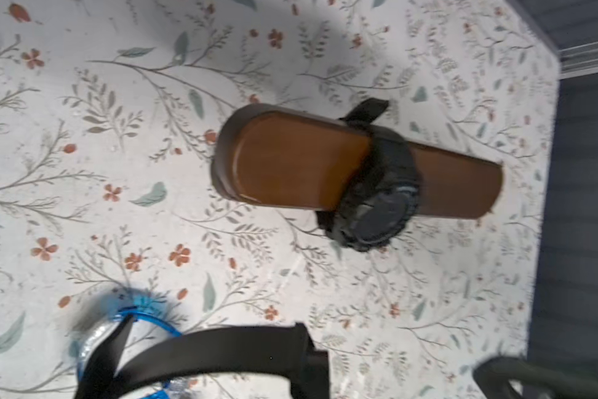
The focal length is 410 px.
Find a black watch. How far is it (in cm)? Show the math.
Location: (380, 199)
Opposite edges: (357, 249), (389, 129)
Size in the image = √((389 − 357)² + (249 − 129)²) = 124 px
Physical size ≈ 6.6 cm
Distance from the camera = focal length × physical size / size in the image = 410 × 6.6 / 124 = 21.8 cm
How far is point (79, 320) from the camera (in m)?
0.284
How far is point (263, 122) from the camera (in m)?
0.186
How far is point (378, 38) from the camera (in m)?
0.456
